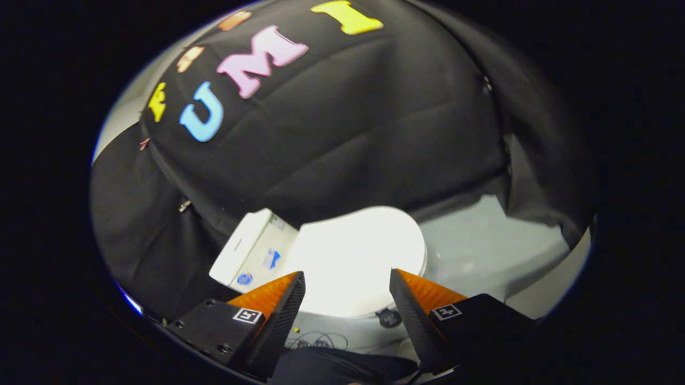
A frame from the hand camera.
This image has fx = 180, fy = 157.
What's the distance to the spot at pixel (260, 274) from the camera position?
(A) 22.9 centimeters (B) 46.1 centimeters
(B)
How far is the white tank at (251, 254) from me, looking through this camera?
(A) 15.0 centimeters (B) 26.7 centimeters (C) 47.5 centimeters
(C)
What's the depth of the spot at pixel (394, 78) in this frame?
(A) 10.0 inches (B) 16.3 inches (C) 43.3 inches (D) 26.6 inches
(B)
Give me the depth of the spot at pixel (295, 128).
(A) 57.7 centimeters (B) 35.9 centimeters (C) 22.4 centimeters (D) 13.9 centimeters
(A)
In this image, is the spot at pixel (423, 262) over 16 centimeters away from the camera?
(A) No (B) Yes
(B)
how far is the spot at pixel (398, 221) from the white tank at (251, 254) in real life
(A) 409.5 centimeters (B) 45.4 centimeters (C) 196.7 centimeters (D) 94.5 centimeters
(B)
